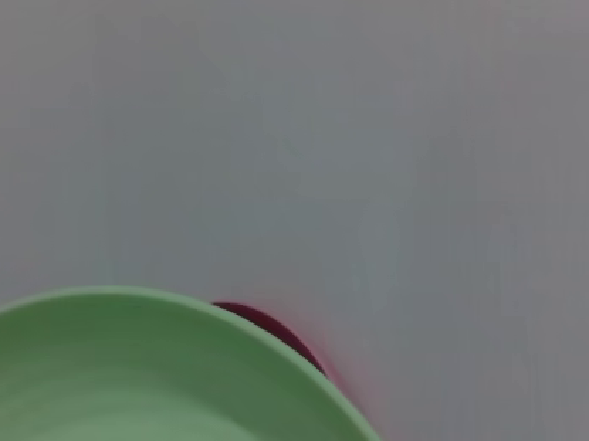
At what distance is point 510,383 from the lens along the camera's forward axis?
41.6 cm

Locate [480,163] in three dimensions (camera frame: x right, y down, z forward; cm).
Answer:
(8.7, -2.7, 41.1)

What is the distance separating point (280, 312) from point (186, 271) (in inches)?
2.31

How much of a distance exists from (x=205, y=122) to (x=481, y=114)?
144 mm

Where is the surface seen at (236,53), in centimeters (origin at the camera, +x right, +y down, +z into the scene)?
(-3.0, -8.7, 44.9)

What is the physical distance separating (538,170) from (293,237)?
125 mm

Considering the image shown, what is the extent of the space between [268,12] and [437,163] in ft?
0.38

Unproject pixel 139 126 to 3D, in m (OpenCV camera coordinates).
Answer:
(-0.086, -0.052, 0.472)

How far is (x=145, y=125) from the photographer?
47.1 centimetres

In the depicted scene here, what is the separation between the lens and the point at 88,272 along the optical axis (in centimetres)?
49.2

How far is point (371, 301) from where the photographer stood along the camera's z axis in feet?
1.43

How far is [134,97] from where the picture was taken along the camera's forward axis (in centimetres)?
47.2

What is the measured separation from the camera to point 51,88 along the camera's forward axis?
488mm

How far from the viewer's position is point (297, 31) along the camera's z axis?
43.7 centimetres

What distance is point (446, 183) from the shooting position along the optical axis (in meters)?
0.42

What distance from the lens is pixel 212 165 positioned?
1.510 ft

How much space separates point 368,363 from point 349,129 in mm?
119

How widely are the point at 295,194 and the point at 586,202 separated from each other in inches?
5.45
